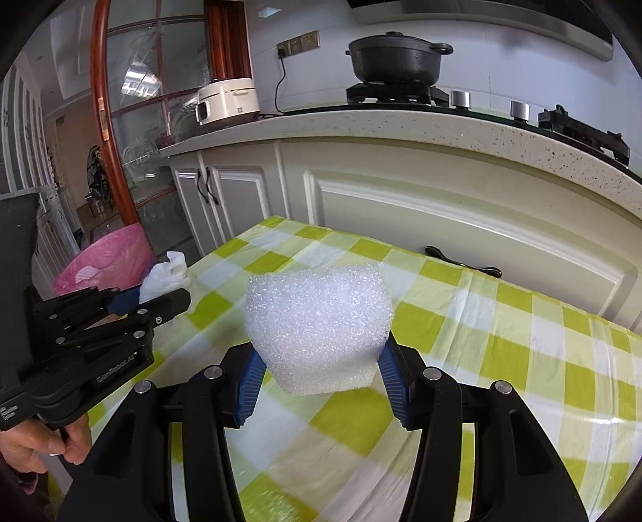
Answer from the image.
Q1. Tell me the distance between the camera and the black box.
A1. Not found

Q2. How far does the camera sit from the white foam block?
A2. Approx. 8.9 cm

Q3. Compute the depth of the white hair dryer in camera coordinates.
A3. Not visible

